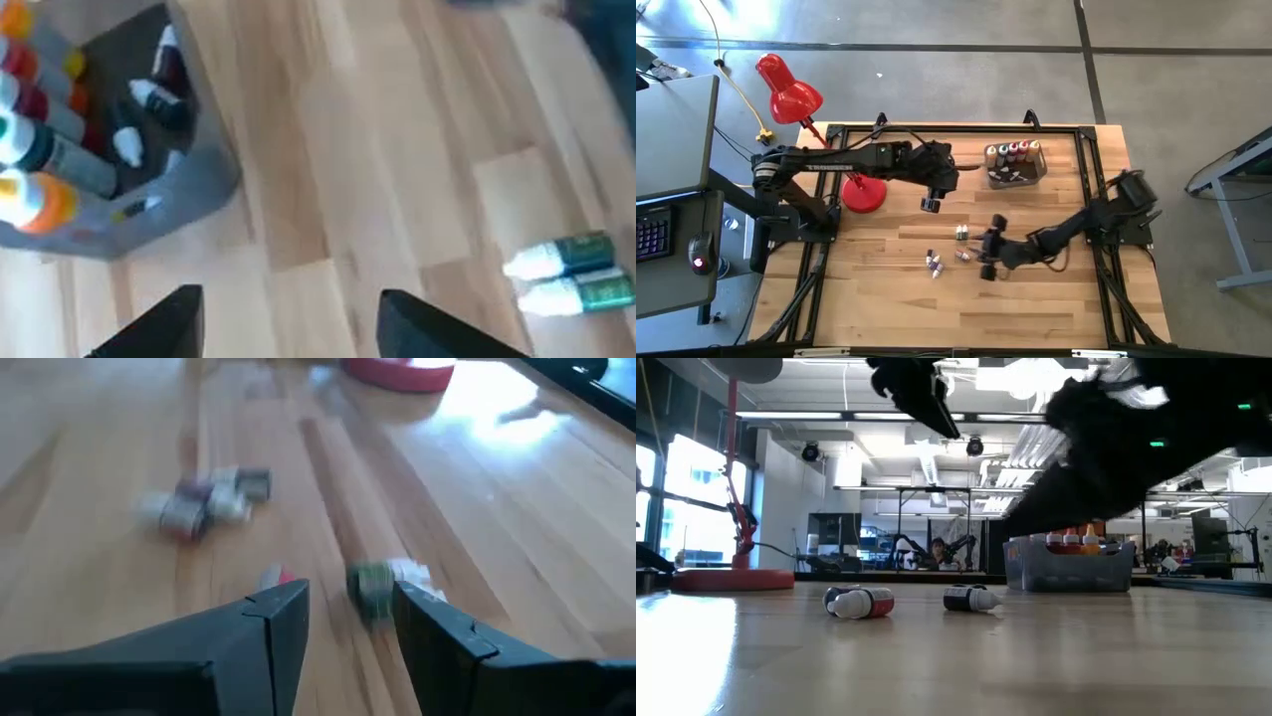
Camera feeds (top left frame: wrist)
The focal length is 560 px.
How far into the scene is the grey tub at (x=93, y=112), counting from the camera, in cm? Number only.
39.8

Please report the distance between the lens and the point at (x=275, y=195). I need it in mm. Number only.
347

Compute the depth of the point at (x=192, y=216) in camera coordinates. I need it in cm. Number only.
34.6

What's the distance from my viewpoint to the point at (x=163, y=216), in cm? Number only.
32.7

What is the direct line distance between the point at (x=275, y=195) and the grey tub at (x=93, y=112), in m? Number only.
0.160

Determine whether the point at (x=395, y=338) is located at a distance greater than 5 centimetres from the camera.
Yep.

